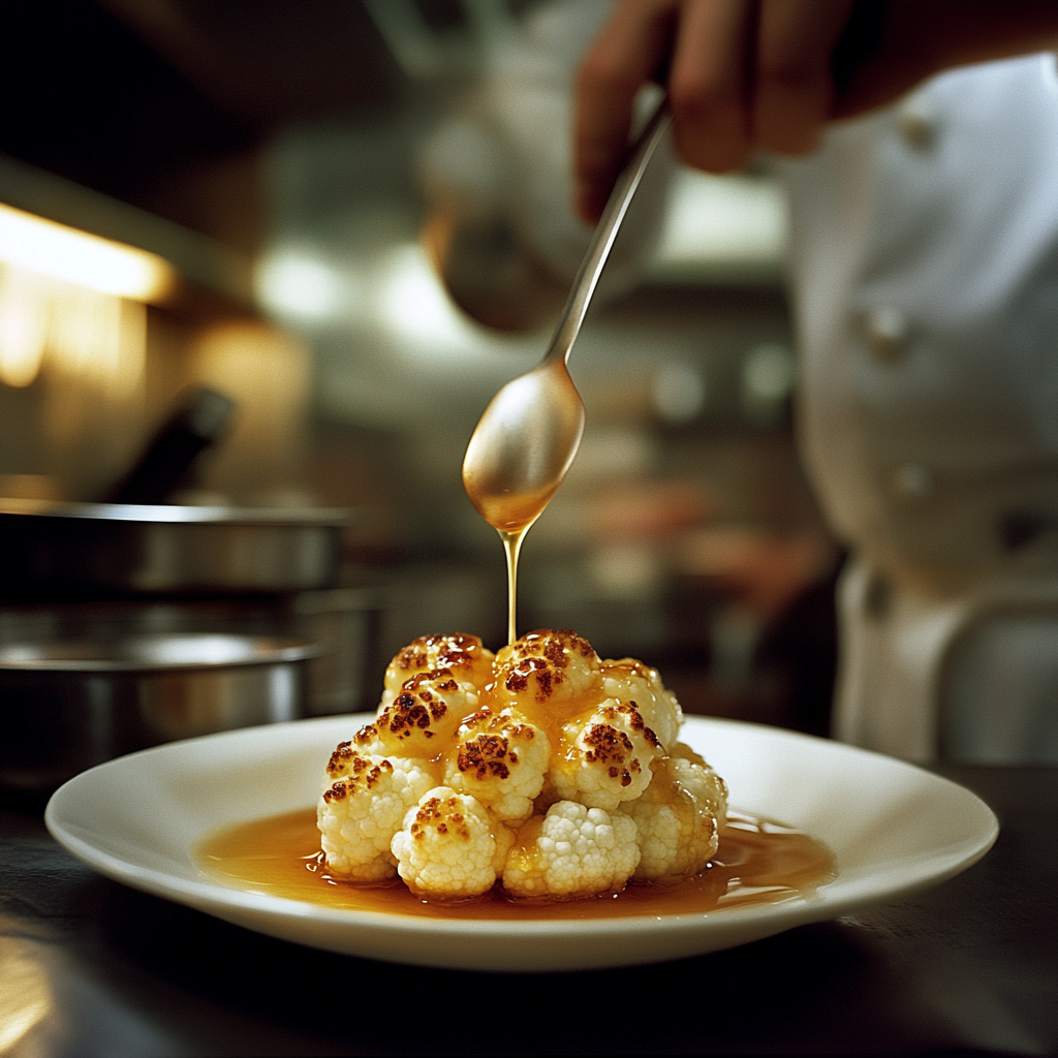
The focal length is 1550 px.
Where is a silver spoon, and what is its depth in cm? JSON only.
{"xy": [547, 395], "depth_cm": 49.1}
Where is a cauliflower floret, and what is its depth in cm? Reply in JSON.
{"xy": [366, 809], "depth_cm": 41.9}
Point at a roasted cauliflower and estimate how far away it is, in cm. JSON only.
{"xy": [521, 776], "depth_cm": 41.5}
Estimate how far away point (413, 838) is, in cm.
40.6
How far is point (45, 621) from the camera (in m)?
0.625
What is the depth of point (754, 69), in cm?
61.1
